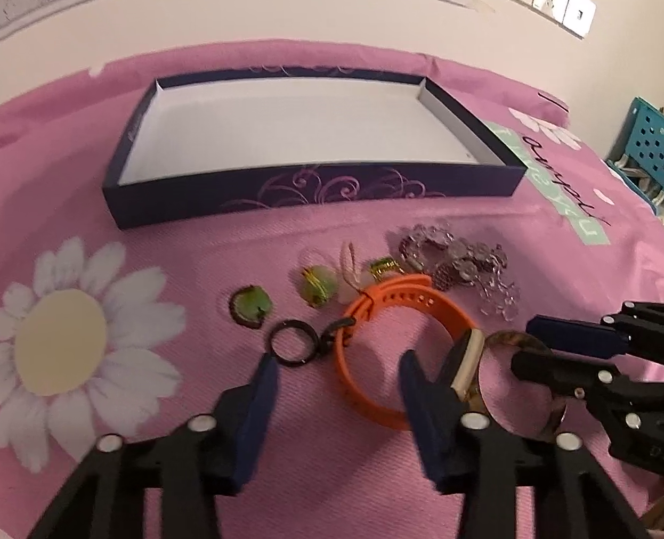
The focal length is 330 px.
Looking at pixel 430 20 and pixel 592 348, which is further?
pixel 430 20

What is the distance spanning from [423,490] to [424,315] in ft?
0.279

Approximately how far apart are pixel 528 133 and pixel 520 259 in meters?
0.274

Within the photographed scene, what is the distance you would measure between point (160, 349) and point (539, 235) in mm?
261

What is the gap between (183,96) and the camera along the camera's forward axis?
266 millimetres

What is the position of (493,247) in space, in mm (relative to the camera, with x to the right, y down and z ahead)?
(108, -15, 200)

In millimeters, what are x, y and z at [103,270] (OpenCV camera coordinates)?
(-125, 0, 147)

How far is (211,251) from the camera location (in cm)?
16.6

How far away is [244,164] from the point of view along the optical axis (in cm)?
21.5

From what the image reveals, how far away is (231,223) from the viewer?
0.181m

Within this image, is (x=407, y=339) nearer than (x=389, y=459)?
No

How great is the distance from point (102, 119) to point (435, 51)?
1.417ft

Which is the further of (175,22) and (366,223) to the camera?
(175,22)

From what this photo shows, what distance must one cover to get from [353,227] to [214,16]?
1.058 ft

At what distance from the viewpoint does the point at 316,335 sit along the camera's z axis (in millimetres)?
143

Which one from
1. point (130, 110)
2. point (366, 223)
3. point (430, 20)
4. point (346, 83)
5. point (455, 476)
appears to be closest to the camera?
point (455, 476)

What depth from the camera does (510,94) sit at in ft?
1.411

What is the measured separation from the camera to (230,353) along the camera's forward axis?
13.3 cm

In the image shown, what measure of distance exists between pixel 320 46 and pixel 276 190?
10.92 inches

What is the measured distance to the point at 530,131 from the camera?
0.367m

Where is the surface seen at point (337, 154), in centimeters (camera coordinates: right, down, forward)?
(0.4, -8.7, 23.7)

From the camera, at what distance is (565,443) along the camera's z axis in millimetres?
59

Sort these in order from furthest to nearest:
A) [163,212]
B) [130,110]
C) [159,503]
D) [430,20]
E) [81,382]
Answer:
[430,20], [130,110], [163,212], [81,382], [159,503]
